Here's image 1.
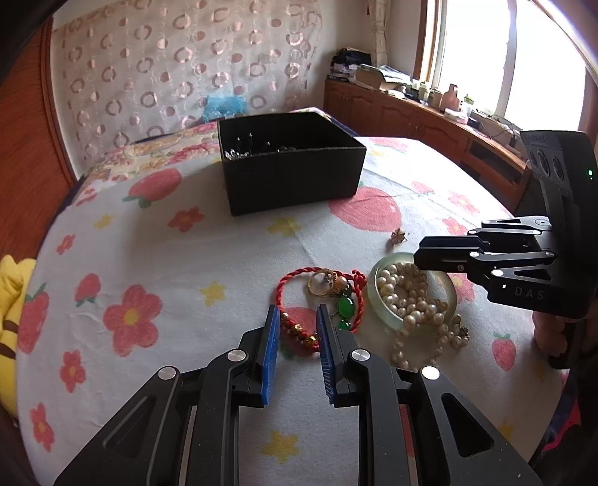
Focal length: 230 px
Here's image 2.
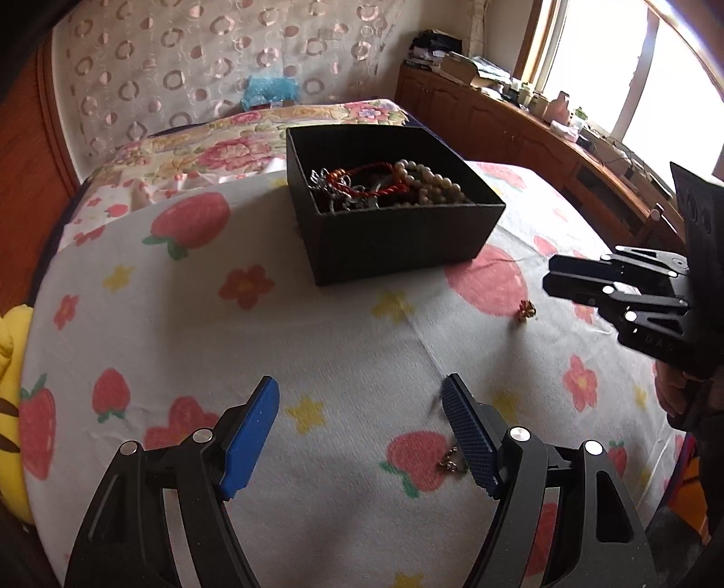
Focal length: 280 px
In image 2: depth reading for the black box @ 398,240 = 15.7 cm
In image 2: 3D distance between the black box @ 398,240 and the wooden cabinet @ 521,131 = 143.4 cm
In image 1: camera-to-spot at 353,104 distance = 159.7 cm
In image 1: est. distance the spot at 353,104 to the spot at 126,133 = 195.2 cm
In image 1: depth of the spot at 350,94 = 158.6 cm
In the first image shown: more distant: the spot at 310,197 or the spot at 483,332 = the spot at 310,197
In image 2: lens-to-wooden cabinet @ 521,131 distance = 101.8 cm
